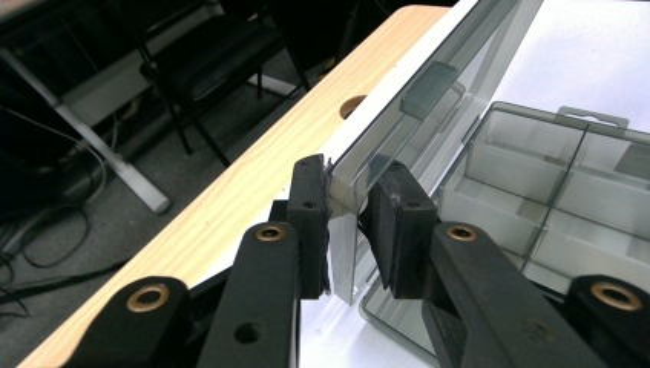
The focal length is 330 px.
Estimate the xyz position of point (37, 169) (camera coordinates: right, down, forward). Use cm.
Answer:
(-129.6, -6.6, 148.8)

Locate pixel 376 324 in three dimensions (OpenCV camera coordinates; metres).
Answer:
(0.029, 0.079, 0.186)

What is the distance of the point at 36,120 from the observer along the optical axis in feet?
4.269

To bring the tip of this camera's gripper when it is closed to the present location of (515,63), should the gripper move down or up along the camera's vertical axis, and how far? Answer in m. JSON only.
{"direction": "up", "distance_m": 0.129}

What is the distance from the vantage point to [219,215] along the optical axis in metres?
0.345

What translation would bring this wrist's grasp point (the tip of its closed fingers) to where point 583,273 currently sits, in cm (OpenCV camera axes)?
(14.5, 5.2, 8.6)

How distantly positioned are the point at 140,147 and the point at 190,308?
1764mm

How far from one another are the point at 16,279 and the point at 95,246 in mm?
307

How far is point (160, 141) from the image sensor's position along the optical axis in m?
1.584

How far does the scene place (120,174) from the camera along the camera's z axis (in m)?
1.442

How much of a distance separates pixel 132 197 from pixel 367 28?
47.88 inches

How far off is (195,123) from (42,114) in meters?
0.780

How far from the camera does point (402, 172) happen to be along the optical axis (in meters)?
0.099

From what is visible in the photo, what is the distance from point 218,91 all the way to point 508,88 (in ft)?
2.821

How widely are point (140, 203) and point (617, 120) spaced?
1.470 meters

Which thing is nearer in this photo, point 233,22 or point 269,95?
point 233,22

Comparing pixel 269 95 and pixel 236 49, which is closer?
pixel 236 49

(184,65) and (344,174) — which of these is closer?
(344,174)

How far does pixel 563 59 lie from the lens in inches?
13.28

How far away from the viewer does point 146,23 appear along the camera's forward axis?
815 millimetres

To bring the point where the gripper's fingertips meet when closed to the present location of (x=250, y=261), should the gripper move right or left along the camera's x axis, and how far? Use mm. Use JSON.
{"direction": "left", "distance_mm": 25}

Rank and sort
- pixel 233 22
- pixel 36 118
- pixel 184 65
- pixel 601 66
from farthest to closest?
pixel 36 118 > pixel 233 22 > pixel 184 65 > pixel 601 66

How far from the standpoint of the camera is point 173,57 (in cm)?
108.5

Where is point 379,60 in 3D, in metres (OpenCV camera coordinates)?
(0.075, -0.169, 0.455)

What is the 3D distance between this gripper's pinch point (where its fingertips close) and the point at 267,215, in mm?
202

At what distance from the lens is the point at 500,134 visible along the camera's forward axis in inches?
10.92

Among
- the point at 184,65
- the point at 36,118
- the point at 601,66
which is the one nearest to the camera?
the point at 601,66
